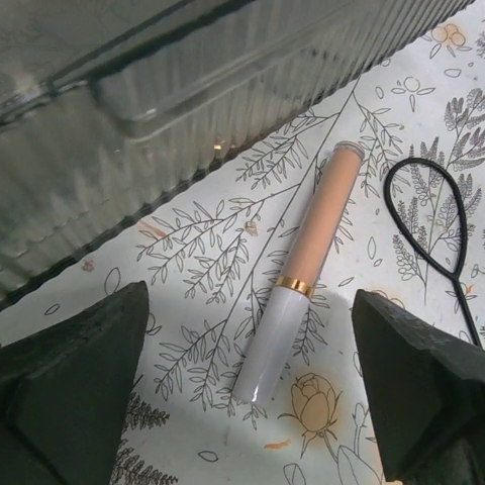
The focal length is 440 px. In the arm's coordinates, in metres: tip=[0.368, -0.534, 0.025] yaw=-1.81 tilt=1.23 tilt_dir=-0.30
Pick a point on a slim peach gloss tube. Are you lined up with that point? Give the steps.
Slim peach gloss tube: pixel (269, 353)
Spot straight below the gripper: (250, 307)
Error right in the picture ≈ 0.004 m
Error up in the picture ≈ -0.017 m
Picture right, in the arm's axes = (cos(yaw), sin(yaw)) = (cos(-1.81), sin(-1.81)) = (-0.237, -0.972)
Picture up, in the arm's axes = (-sin(yaw), cos(yaw)) = (0.972, -0.237)
Move = error right × picture right + error up × picture up = 0.004 × (-0.237, -0.972) + (-0.017) × (0.972, -0.237) = (-0.017, 0.000) m
New position = tip + move = (0.368, -0.534) + (-0.017, 0.000) = (0.351, -0.534) m
Distance to move = √((-0.017)² + 0.000²) = 0.017 m
Lined up (within 0.02 m)? 0.017 < 0.02, so yes
